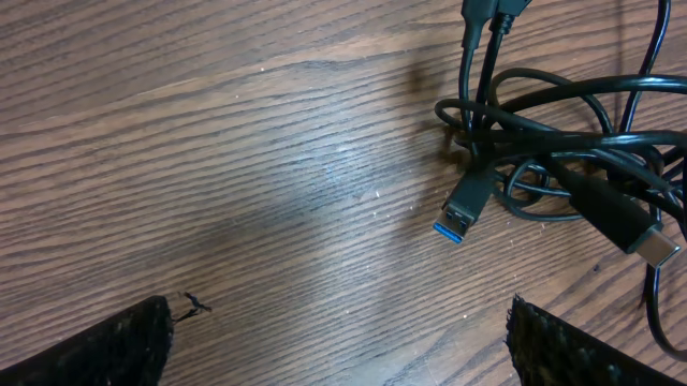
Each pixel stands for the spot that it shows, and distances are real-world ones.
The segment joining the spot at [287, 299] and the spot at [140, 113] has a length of 11.6 cm.
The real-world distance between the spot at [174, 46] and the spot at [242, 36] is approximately 3.4 cm.
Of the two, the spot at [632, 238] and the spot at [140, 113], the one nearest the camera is the spot at [632, 238].
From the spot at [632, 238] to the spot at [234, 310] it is 15.8 cm.
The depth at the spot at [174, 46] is 17.4 cm.
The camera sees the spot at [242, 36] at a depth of 18.0 cm.
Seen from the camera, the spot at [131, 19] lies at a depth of 17.2 cm.
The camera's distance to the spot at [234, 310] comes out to 16.8 cm.
